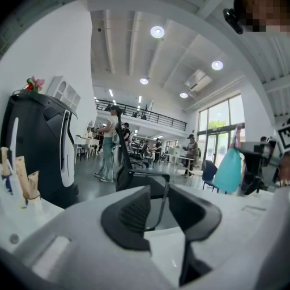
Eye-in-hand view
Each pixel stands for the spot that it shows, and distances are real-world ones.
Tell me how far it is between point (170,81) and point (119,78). 3.47 m
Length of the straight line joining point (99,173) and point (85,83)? 2.65 m
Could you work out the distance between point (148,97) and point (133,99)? 1.39 m
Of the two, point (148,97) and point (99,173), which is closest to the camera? point (99,173)
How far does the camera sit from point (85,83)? 2.04 m
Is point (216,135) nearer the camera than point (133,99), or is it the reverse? point (216,135)
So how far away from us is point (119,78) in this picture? 4.97 m
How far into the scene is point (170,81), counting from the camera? 4.68 m
